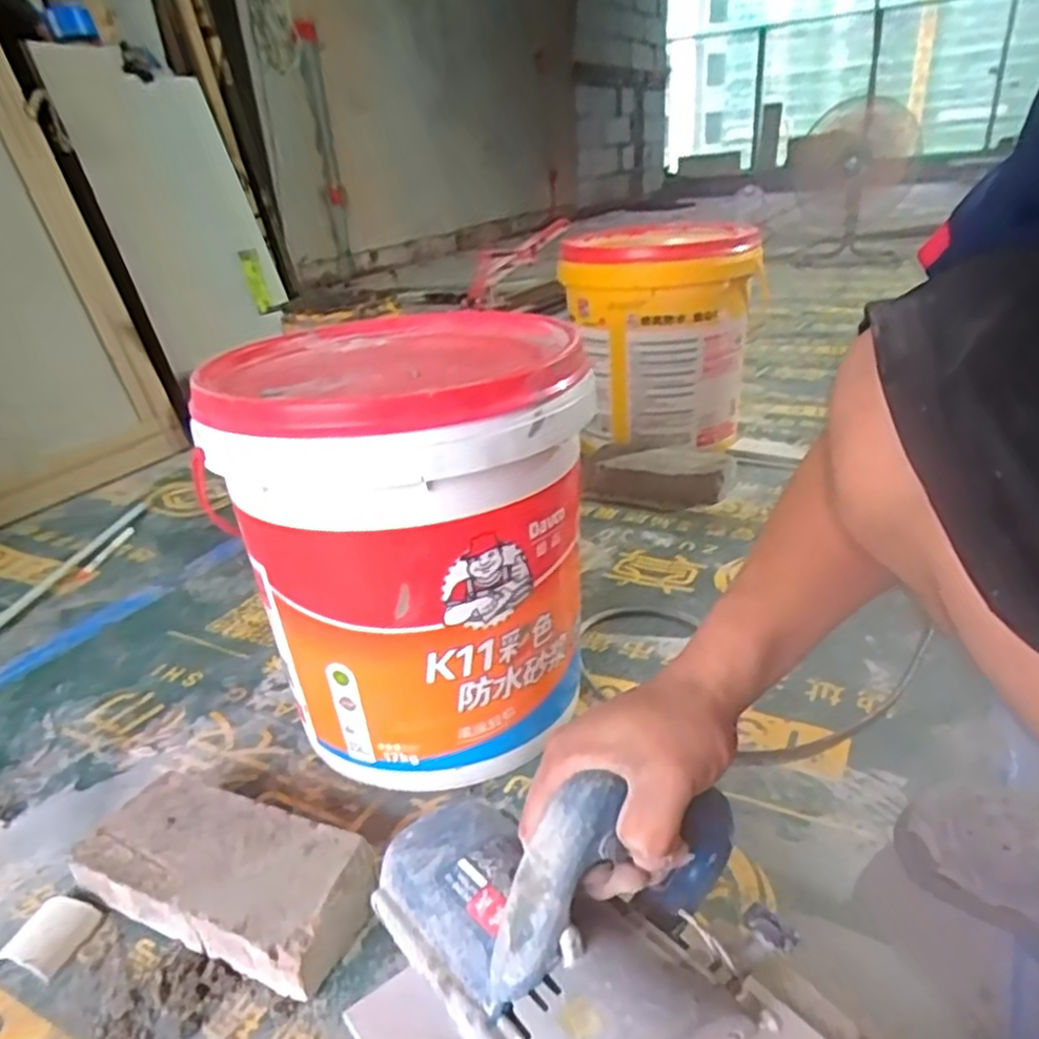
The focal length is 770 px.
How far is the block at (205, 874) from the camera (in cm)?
57.3
